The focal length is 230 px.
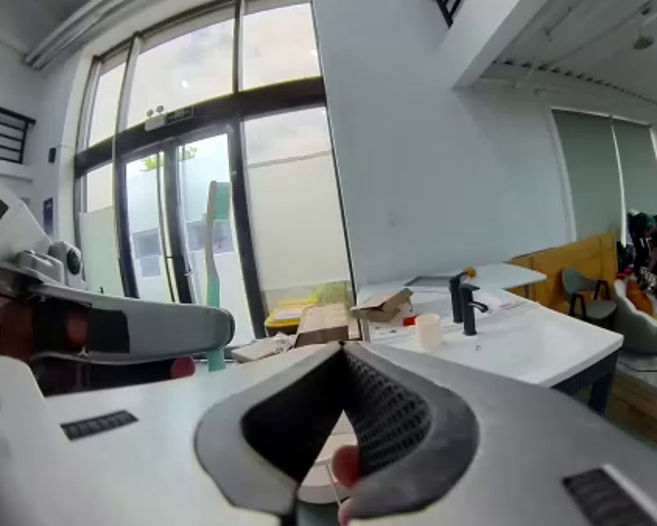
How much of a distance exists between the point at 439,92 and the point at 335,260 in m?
1.89

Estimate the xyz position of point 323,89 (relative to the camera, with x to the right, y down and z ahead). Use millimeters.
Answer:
(-74, -1738, 1974)

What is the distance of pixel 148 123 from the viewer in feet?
6.62

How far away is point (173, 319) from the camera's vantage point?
108mm

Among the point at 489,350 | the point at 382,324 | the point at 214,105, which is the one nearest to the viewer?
the point at 489,350

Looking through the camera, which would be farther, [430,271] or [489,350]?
[430,271]

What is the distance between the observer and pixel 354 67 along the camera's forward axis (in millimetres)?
1679

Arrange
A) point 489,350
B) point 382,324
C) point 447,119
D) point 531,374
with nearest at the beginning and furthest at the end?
1. point 531,374
2. point 489,350
3. point 382,324
4. point 447,119

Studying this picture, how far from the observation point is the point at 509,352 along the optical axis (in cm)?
60.8

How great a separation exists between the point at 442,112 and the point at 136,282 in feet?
12.25

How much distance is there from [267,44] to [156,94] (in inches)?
59.45

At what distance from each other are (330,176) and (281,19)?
2144 mm

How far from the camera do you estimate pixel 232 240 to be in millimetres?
2277

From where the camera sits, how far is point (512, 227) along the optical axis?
1.82 metres

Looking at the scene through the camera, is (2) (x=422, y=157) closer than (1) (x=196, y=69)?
Yes

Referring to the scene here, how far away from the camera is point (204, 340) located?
11.9 cm

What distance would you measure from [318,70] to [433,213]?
1911mm

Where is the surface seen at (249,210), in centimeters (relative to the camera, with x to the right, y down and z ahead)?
(-78.1, -49.9, 222.2)

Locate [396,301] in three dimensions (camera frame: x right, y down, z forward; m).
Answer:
(0.306, 0.179, 1.054)

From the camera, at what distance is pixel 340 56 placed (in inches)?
65.64

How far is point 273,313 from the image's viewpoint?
2.15 metres

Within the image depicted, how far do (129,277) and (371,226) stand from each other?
9.097ft

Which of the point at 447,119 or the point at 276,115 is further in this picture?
the point at 276,115
